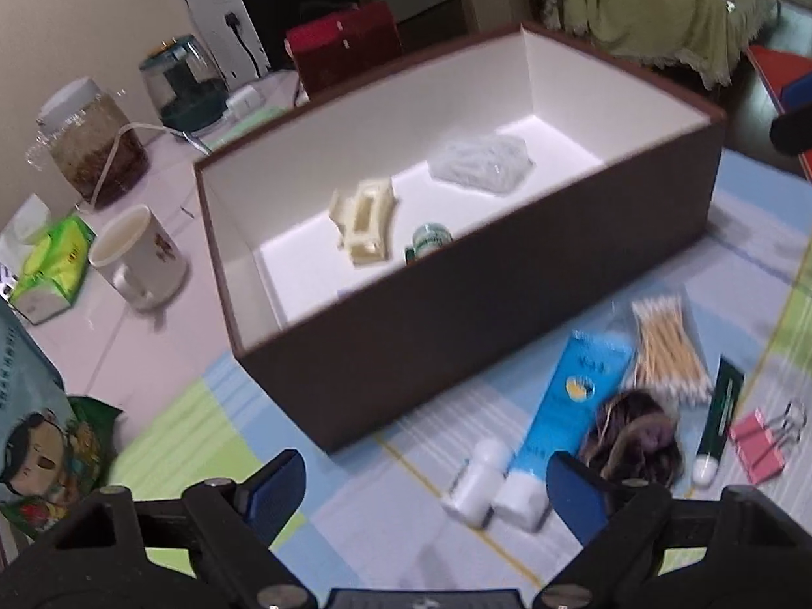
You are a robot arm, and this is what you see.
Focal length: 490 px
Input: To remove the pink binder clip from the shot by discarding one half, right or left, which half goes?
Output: right
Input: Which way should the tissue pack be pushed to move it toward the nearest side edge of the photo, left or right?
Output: left
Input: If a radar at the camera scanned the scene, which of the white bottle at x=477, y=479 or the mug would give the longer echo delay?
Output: the mug
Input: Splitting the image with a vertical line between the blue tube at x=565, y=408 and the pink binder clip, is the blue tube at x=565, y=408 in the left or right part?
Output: left
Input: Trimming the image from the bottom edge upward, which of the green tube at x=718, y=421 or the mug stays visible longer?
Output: the mug
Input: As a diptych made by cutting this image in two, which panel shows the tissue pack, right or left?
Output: left
